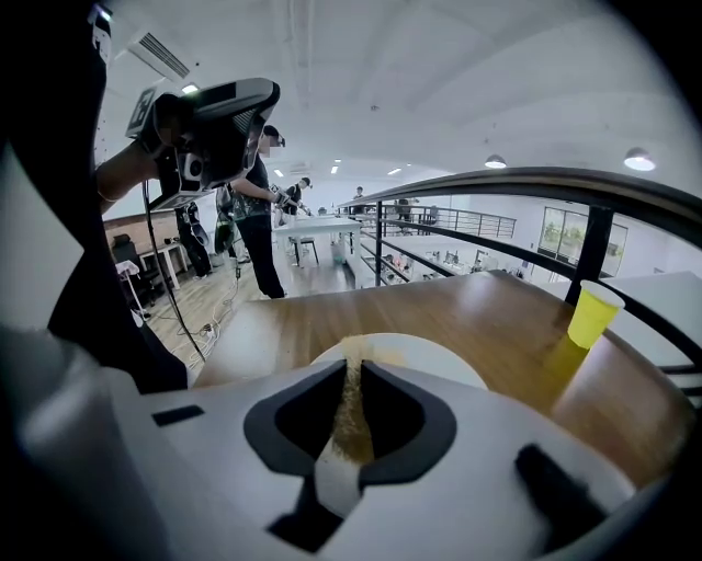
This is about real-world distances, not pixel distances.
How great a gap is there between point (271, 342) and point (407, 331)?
166 mm

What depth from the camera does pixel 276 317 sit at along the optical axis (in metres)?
0.226

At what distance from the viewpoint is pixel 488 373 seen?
0.125m

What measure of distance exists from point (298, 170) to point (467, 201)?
6.438m

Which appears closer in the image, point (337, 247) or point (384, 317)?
point (384, 317)

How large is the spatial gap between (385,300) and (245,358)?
209mm

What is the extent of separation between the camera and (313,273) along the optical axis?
2.614 meters

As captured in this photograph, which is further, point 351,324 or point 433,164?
point 433,164

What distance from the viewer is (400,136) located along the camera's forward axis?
332.7cm

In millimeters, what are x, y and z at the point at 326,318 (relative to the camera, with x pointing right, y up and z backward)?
(-39, -53, -224)

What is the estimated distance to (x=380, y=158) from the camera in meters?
3.633

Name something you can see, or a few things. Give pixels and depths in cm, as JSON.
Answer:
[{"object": "plate", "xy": [419, 352], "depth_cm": 15.3}]

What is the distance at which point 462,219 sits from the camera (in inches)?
205.80

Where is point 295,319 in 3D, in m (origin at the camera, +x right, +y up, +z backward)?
(-0.083, -0.056, -0.222)

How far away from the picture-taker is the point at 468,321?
0.200 metres

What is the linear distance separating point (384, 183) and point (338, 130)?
3318 mm

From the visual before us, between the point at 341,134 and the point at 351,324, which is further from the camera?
the point at 341,134

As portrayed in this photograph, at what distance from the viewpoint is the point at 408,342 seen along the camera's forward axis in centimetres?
16.2
